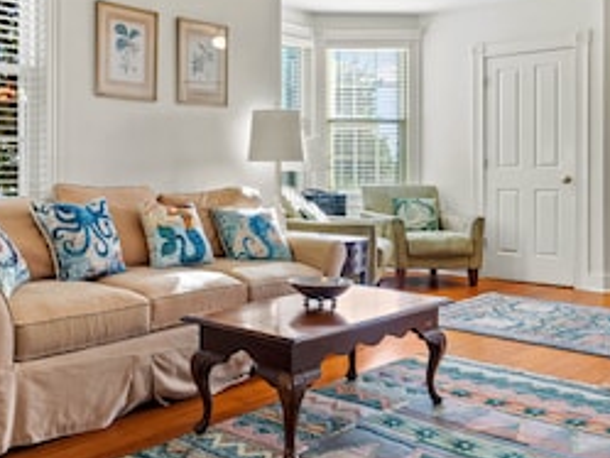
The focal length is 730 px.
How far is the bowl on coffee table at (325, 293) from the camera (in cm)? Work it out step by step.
Edges: (290, 285), (352, 285)
Actual size ≈ 24.8 cm
Apparent size = 352 - 290 = 62 px
Distance from the camera = focal length * actual size / apparent size = 730 * 24.8 / 62 = 292.0 cm
